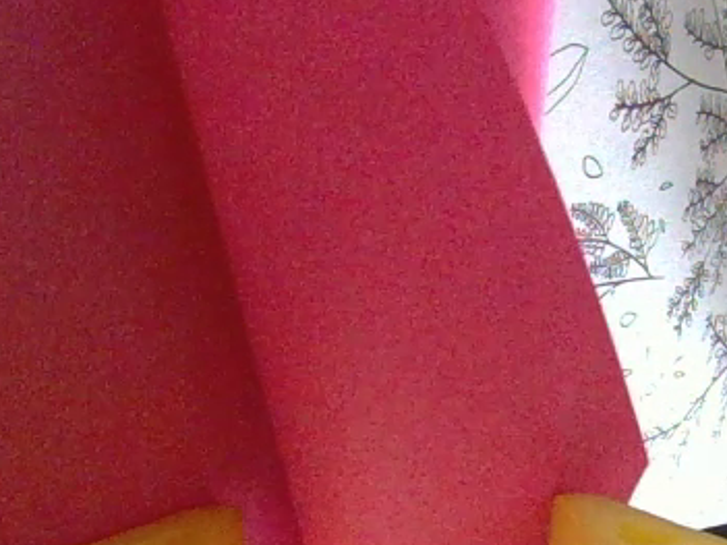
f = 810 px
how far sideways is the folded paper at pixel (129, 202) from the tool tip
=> Left: 1.0 inches
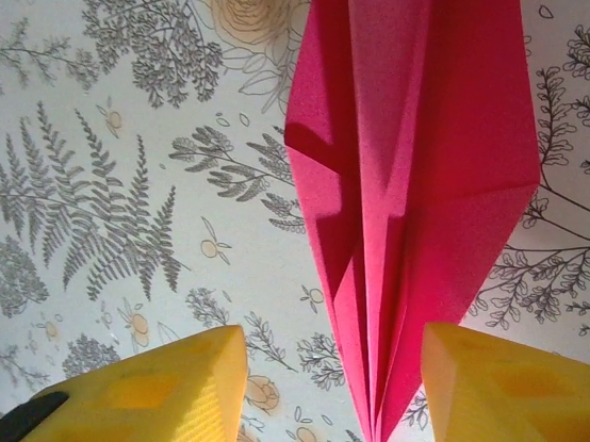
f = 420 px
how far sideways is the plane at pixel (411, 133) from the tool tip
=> Right: 0.7 inches
